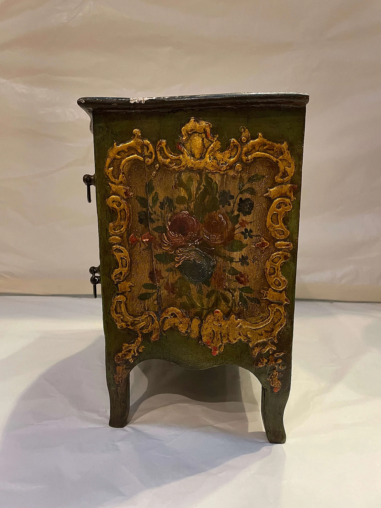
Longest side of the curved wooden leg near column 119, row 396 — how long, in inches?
Roughly 2.7 inches.

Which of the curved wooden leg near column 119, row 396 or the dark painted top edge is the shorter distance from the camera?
Pretty sure it's the dark painted top edge.

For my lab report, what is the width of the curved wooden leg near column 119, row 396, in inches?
It's about 0.8 inches across.

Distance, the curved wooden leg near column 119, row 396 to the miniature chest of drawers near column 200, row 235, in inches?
roughly 8.0 inches

